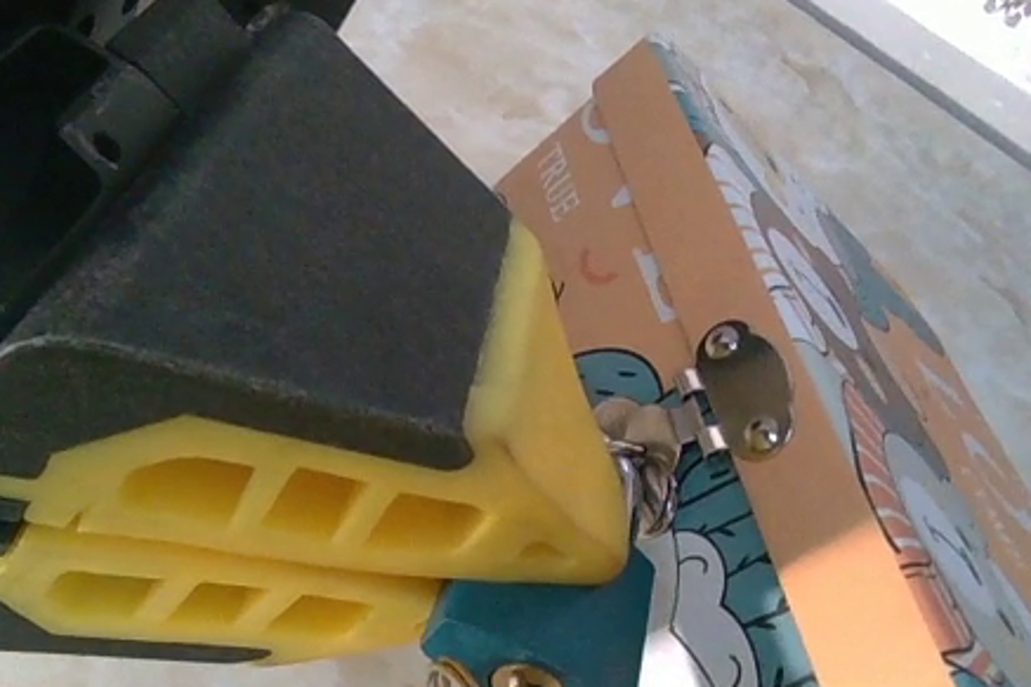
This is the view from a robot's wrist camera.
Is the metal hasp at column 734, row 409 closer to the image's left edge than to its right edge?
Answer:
no
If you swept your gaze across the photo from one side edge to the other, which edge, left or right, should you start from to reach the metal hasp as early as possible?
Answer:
right
